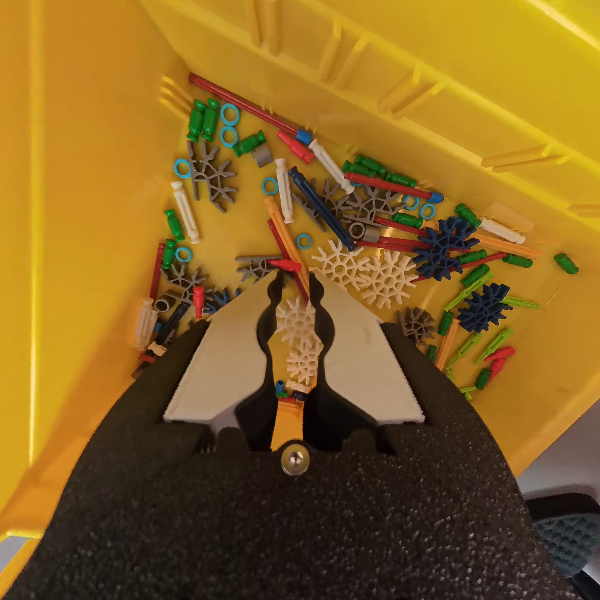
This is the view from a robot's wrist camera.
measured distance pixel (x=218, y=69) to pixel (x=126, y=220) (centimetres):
7.5
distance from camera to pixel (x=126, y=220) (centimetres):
11.2
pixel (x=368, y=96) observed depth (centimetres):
8.5
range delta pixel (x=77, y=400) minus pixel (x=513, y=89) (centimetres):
6.1
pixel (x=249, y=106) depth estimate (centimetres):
12.3
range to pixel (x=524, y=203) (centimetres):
11.6
